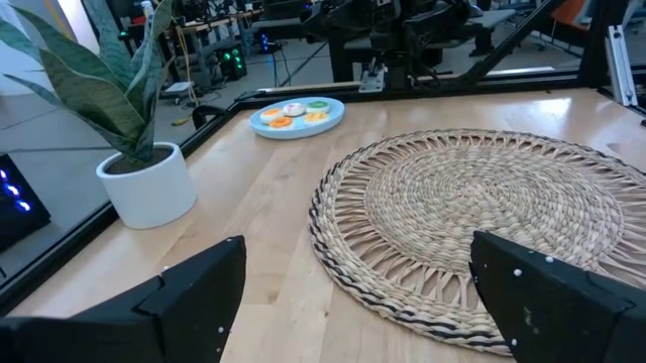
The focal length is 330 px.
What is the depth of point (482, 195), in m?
0.357
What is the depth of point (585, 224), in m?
0.300
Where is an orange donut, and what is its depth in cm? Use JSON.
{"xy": [281, 122], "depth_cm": 60.2}
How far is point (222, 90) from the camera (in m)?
3.629
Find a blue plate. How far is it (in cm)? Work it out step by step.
Pixel: (304, 129)
Endpoints: (251, 125), (344, 111)
Size in the image = √((344 - 251)² + (125 - 111)²) = 94 px
Real size ≈ 17.7 cm
Depth = focal length · real size / size in the image = 330 · 17.7 / 94 = 62.1 cm
